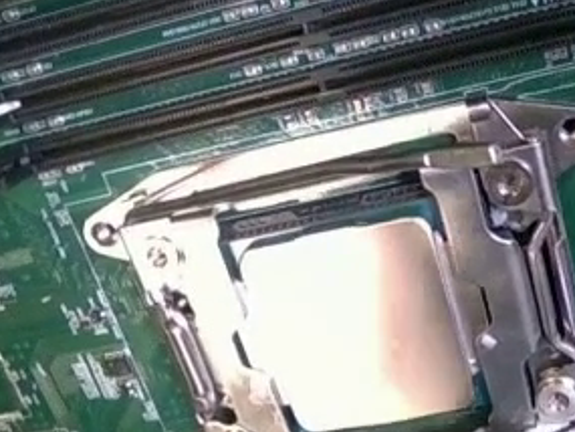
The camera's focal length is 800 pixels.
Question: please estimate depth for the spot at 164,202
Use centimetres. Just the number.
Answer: 16.2

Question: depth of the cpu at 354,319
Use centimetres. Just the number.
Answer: 15.5

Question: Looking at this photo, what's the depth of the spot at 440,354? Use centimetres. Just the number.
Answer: 15.2

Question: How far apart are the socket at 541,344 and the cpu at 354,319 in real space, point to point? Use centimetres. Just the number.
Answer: 3.7

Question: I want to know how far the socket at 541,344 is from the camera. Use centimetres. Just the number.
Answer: 14.9

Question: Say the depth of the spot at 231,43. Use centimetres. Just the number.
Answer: 14.7

